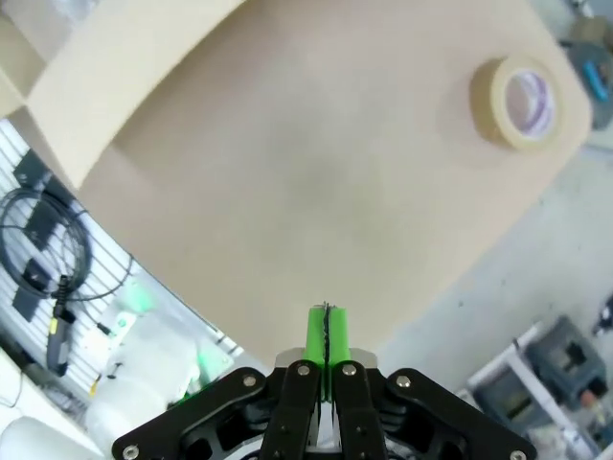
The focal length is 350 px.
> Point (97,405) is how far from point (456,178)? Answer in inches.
~21.4 inches.
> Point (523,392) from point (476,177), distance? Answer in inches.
~65.7 inches.
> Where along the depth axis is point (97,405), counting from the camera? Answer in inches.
~14.2 inches.
